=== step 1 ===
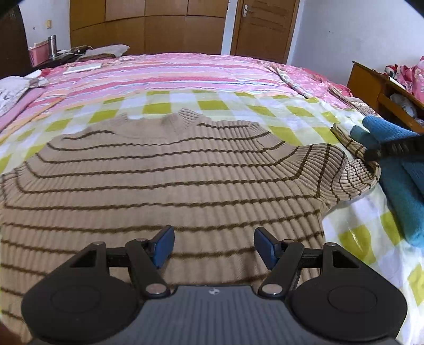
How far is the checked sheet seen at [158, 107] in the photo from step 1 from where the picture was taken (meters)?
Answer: 0.361 m.
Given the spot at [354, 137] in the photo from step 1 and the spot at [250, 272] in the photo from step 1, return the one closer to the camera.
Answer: The spot at [250, 272] in the photo from step 1.
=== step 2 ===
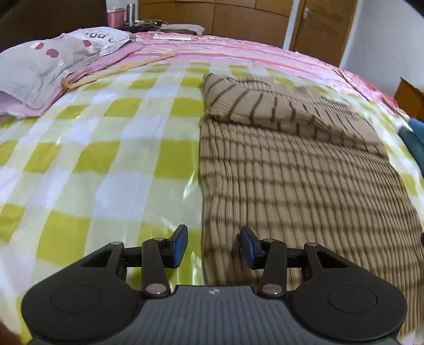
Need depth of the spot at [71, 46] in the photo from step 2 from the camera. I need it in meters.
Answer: 0.336 m.
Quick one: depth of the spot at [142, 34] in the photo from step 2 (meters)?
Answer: 0.881 m.
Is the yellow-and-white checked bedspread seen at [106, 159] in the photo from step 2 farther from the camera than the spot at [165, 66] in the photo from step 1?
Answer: No.
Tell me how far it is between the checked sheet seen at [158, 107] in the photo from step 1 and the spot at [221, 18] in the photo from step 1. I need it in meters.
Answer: 1.983 m.
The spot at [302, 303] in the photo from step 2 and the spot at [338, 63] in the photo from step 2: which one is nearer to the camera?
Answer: The spot at [302, 303] in the photo from step 2.
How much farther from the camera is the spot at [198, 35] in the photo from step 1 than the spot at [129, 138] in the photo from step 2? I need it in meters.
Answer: 1.405 m.
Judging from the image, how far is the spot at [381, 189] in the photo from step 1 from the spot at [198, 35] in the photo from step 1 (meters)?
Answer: 2.133 m.
